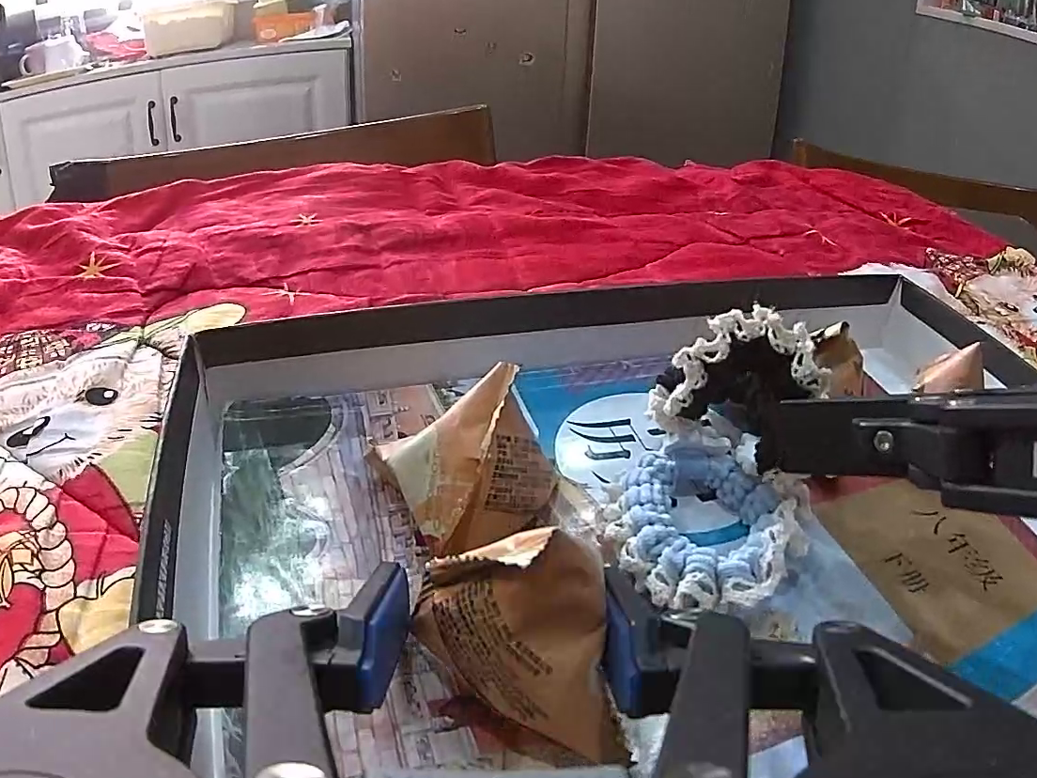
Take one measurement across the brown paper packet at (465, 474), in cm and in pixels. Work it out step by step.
Physical span ≈ 3.8 cm
Endpoints: (410, 510), (532, 431)
Span in pixels = √((532 - 410)² + (510 - 431)²) = 145 px
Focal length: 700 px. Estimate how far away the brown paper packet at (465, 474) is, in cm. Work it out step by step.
Depth = focal length × physical span / span in pixels = 700 × 3.8 / 145 = 18.3 cm
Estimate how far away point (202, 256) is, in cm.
36.2
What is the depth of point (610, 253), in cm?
38.6
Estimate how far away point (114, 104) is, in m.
1.369
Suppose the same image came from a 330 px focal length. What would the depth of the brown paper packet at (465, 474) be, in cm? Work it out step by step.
Depth = focal length × physical span / span in pixels = 330 × 3.8 / 145 = 8.6 cm
